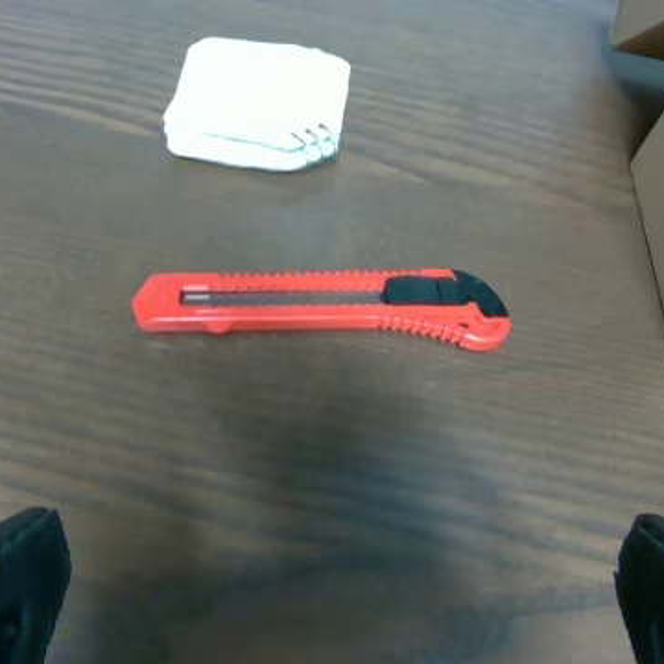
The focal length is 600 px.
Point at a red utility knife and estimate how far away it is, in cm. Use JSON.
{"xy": [432, 303], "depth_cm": 24.0}
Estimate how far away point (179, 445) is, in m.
0.204
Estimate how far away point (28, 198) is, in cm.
25.5
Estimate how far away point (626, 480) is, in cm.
22.1
